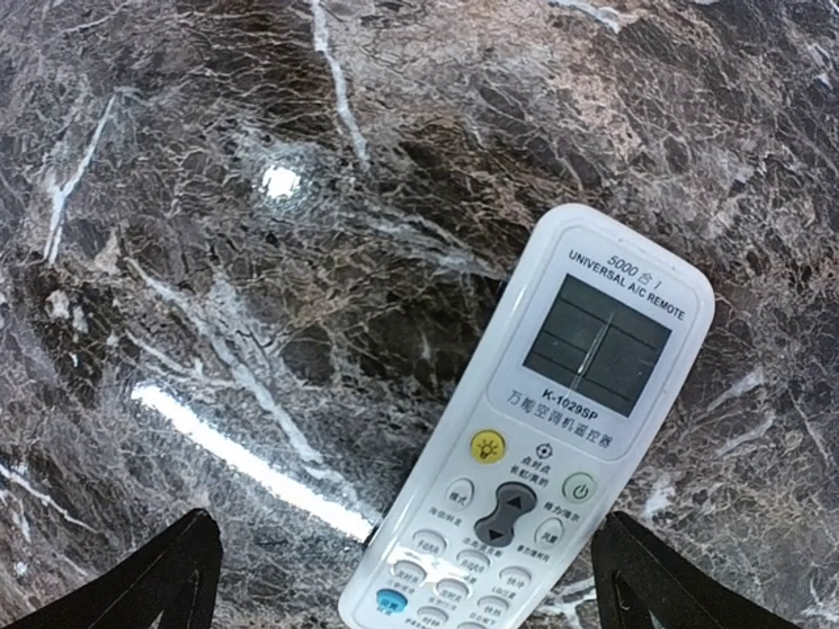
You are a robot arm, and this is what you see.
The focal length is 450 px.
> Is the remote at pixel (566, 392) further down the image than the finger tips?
no
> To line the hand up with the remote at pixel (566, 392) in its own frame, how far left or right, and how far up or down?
3.5 centimetres right, then 3.1 centimetres up
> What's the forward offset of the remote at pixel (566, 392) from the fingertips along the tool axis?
approx. 1.6 centimetres
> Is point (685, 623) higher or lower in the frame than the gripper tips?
lower
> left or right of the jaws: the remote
right
